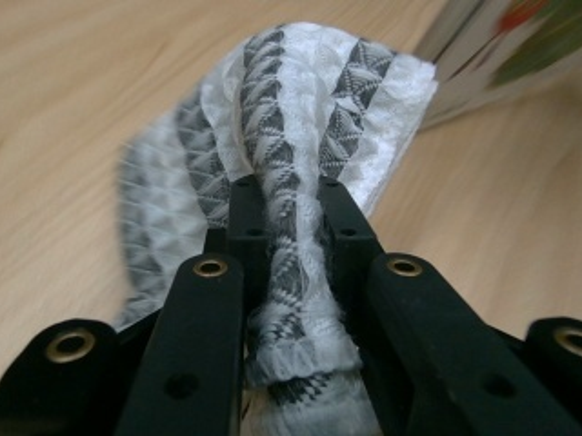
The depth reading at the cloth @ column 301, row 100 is 12.2 cm.
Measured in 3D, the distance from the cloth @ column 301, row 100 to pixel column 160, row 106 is 10.8 cm.
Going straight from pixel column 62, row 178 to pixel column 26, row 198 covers 1.7 cm.
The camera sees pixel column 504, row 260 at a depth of 18.7 cm.
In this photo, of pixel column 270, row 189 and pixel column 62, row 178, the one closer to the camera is pixel column 270, row 189.
